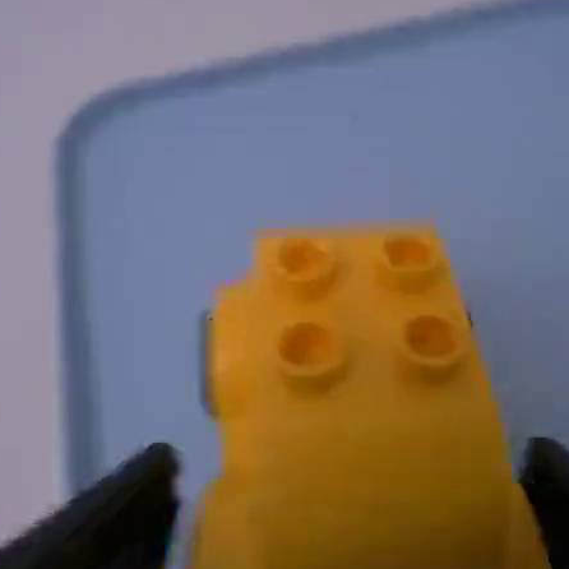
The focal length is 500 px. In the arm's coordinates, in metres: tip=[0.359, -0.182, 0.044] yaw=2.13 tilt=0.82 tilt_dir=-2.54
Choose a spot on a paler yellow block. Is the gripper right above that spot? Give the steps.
Paler yellow block: pixel (366, 473)
Going straight down, the gripper lands at: (353, 468)
Error right in the image ≈ 0.004 m
Error up in the image ≈ -0.001 m
Image right, in the arm's axes = (cos(yaw), sin(yaw)) = (cos(2.13), sin(2.13)) = (-0.531, 0.848)
Image up, in the arm's axes = (-sin(yaw), cos(yaw)) = (-0.848, -0.531)
Move = error right × image right + error up × image up = 0.004 × (-0.531, 0.848) + (-0.001) × (-0.848, -0.531) = (-0.001, 0.004) m
Target = tip + move = (0.359, -0.182) + (-0.001, 0.004) = (0.358, -0.178) m
Length of the move = √((-0.001)² + 0.004²) = 0.004 m
Lined up (within 0.02 m)? 0.004 < 0.02, so yes
